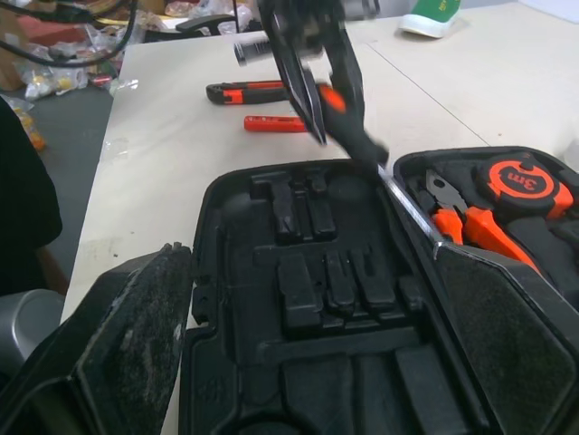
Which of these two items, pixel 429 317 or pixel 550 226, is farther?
pixel 550 226

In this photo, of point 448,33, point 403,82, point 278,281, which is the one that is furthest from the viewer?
point 448,33

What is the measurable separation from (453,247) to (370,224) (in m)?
0.17

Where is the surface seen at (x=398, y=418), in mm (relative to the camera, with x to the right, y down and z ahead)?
(54, 97, 168)

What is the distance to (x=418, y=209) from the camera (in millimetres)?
250

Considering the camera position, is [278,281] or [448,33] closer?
[278,281]

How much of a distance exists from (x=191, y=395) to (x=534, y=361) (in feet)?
0.51

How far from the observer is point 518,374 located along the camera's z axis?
0.212ft

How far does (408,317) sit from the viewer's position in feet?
0.66

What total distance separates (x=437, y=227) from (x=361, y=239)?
0.05 m

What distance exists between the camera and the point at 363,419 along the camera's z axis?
0.541 feet

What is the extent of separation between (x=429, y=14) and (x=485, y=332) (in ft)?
2.15

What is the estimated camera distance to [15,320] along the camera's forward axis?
30.8cm

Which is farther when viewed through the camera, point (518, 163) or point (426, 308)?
point (518, 163)

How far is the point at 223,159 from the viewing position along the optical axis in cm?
35.7

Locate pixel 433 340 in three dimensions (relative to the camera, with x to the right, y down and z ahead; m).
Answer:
(0.080, 0.066, 0.188)

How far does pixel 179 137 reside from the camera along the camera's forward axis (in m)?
0.39

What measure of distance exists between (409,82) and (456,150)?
21.3 centimetres

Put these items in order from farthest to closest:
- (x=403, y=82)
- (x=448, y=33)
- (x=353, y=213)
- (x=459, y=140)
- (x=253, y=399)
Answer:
1. (x=448, y=33)
2. (x=403, y=82)
3. (x=459, y=140)
4. (x=353, y=213)
5. (x=253, y=399)

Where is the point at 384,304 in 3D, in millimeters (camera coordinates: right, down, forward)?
(56, 50, 201)

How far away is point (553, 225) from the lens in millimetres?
246

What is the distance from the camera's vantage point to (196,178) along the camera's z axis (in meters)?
0.34
